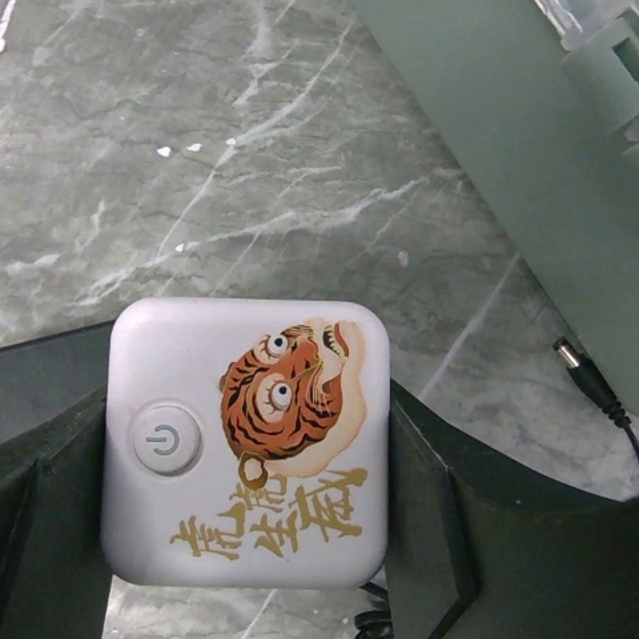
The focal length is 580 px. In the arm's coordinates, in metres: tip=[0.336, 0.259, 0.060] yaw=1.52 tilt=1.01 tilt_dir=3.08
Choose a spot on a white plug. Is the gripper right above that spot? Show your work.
White plug: at (244, 441)
Going straight down, the gripper lands at: (257, 389)
Offset right in the picture: about -0.002 m
Offset up in the picture: about -0.011 m
Picture right, in the arm's axes = (cos(yaw), sin(yaw)) = (cos(1.52), sin(1.52)) = (0.051, 0.999)
Picture up, in the arm's axes = (-sin(yaw), cos(yaw)) = (-0.999, 0.051)
Move = offset right * picture right + offset up * picture up = -0.002 * (0.051, 0.999) + (-0.011) * (-0.999, 0.051) = (0.011, -0.003) m
Target = tip + move = (0.336, 0.259) + (0.011, -0.003) = (0.347, 0.256) m
Distance to move = sqrt(0.011^2 + (-0.003)^2) = 0.011 m
Lined up (within 0.02 m)? 0.011 < 0.02, so yes
